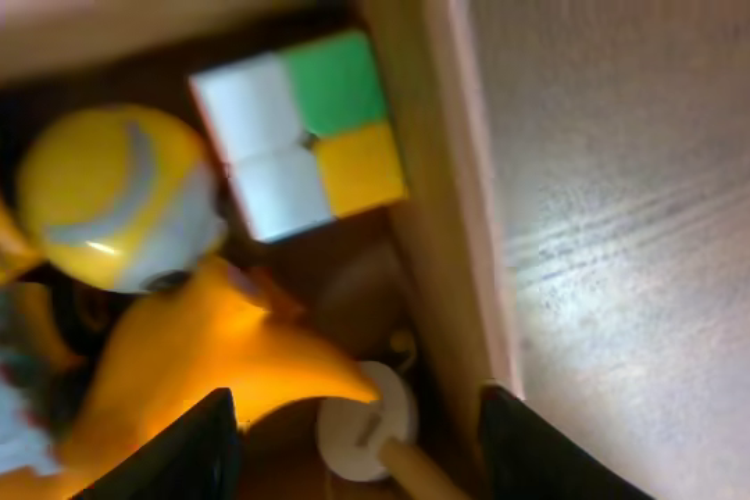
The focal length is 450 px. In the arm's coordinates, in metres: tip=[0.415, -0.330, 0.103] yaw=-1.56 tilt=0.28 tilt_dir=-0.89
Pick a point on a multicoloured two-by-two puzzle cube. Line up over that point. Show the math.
Multicoloured two-by-two puzzle cube: at (292, 103)
Spot straight below the gripper: (307, 261)
Offset right in the image ≈ -0.008 m
Offset up in the image ≈ 0.063 m
Image right, in the arm's axes = (cos(yaw), sin(yaw)) = (cos(-1.56), sin(-1.56)) = (0.011, -1.000)
Image up, in the arm's axes = (-sin(yaw), cos(yaw)) = (1.000, 0.011)
Move = offset right · image right + offset up · image up = -0.008 · (0.011, -1.000) + 0.063 · (1.000, 0.011) = (0.063, 0.009) m
New position = tip + move = (0.415, -0.330) + (0.063, 0.009) = (0.478, -0.321) m
Distance to move = √(0.063² + 0.009²) = 0.064 m
Lined up before moving (within 0.02 m)? 0.064 ≥ 0.02, so no
